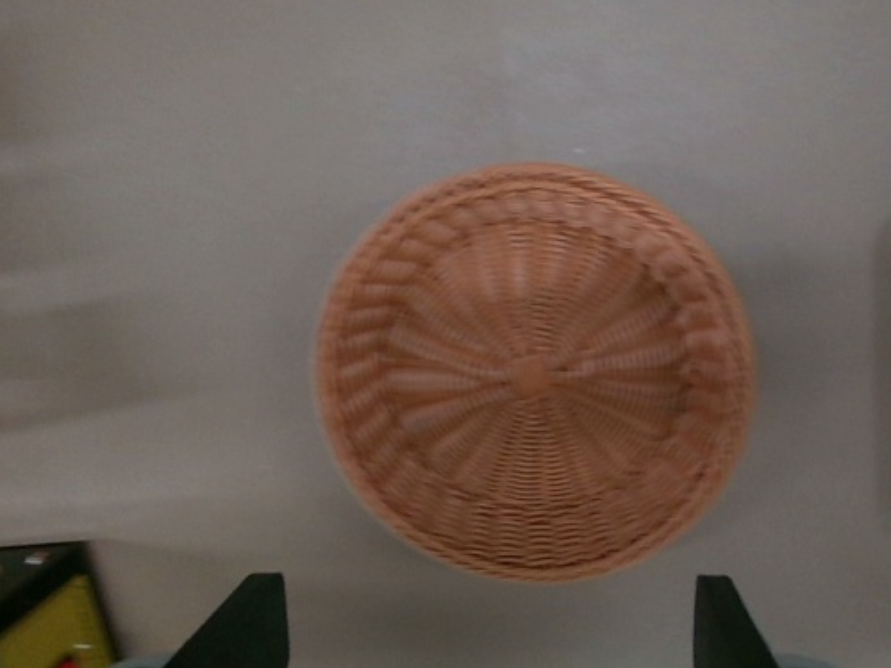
If the hand keeps moving straight where it points, how far until the fingertips are level with the basket at (534, 374), in m?

0.344 meters

How far apart sideways are the gripper tips and the basket at (534, 374), and in what direction, in m?

Right 0.005 meters

